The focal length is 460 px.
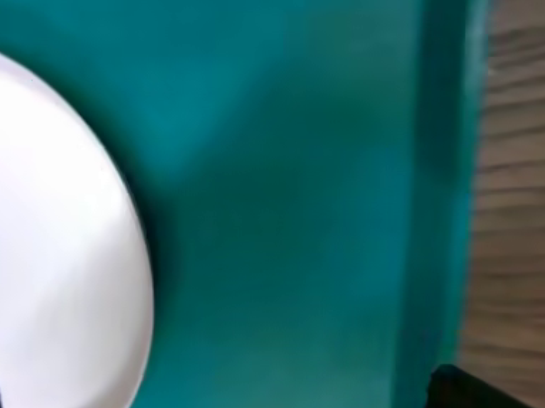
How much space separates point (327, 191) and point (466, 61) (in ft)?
0.195

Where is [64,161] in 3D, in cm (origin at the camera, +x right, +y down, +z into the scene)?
(-8.4, -1.7, 17.8)

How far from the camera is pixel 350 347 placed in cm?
17.7

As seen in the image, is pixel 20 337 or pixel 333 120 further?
pixel 20 337

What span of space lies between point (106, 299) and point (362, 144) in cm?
11.7

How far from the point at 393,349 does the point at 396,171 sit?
6.5 centimetres

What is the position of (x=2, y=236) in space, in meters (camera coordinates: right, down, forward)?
(-0.117, 0.014, 0.186)

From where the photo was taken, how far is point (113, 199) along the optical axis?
0.580ft

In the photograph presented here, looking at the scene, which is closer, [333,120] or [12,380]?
[333,120]

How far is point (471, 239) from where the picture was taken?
0.554 ft

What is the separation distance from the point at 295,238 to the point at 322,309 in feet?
0.095

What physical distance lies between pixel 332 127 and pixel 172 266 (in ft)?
0.265

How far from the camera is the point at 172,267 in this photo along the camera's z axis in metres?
0.181

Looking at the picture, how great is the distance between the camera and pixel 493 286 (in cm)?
17.0

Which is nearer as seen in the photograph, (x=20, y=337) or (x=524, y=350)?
(x=524, y=350)

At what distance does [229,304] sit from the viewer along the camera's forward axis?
181 mm

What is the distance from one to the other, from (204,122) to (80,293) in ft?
0.289

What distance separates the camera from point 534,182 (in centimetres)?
16.5

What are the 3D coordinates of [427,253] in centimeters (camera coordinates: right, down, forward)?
(5.2, 1.7, 16.6)

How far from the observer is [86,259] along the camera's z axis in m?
0.182

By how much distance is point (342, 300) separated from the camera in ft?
0.574
